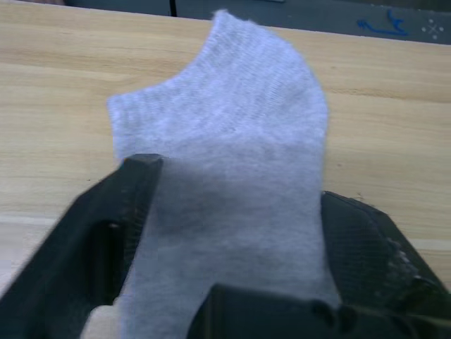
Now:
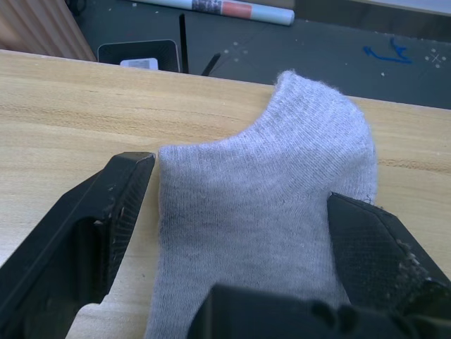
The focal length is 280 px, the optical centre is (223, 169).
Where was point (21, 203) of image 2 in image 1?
out of view
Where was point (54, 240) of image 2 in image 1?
on the gripper
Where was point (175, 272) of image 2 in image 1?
moved
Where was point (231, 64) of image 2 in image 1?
hidden
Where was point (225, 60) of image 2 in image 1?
hidden
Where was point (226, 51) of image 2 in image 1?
hidden
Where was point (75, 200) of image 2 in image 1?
on the gripper
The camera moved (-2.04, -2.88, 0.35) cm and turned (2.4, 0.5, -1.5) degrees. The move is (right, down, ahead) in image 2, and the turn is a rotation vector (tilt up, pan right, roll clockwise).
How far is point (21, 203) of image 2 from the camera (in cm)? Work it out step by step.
Same point in image 1: out of view, so can't triangulate
Estimated depth: about 10.4 cm
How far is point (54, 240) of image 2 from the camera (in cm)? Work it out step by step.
Same point in image 1: it moves with the camera, so can't triangulate
Estimated depth: about 5.6 cm
